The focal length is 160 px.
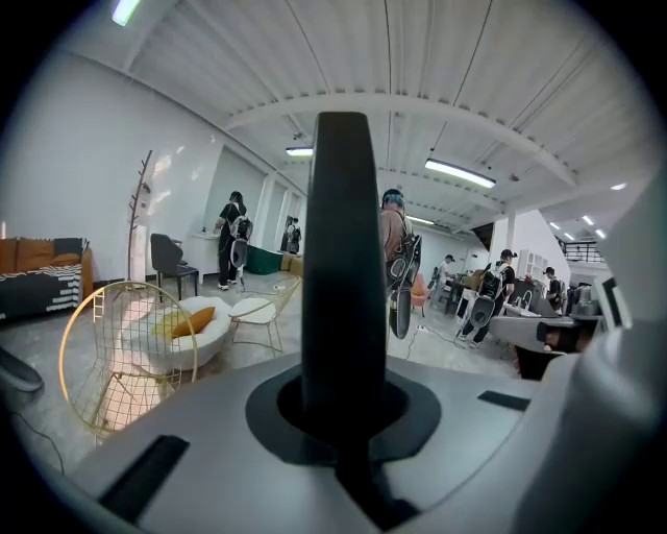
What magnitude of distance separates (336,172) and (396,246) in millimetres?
1170

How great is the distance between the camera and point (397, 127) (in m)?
1.613

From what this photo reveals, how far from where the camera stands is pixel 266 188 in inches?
136.90

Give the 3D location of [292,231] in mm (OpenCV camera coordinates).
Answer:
(-1160, -1012, 4153)

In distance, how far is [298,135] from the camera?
209.5cm

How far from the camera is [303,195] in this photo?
418.5 cm

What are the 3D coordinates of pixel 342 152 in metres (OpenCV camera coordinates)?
(0.003, -0.051, 0.060)

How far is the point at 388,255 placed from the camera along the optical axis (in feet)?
3.742

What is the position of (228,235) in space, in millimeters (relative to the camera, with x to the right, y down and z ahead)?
(-1606, -498, 2094)

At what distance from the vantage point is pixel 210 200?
2.282m

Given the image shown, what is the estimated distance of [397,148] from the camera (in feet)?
6.681

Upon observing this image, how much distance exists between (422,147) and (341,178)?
2821 mm

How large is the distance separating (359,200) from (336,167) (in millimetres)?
19

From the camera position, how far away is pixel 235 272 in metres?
2.333

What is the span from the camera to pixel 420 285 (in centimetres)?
283.7
